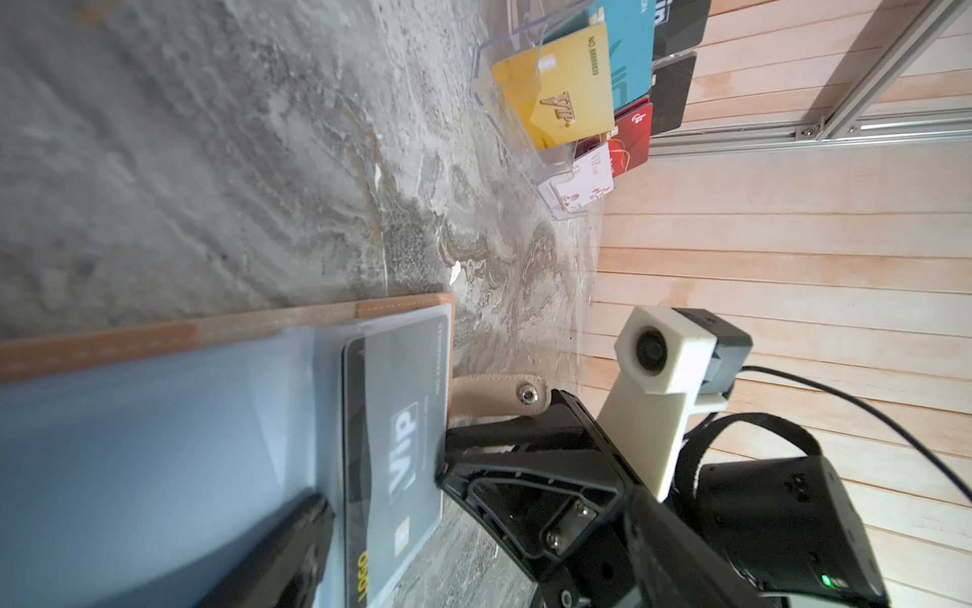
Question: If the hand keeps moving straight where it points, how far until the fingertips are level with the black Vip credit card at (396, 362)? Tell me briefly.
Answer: Roughly 3.6 cm ahead of the tips.

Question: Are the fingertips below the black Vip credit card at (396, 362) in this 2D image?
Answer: Yes.

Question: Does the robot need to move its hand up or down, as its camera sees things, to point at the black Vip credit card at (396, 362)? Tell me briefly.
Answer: Shift up, then it points at the black Vip credit card at (396, 362).

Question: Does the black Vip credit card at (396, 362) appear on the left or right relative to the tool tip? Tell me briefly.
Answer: I'm going with left.

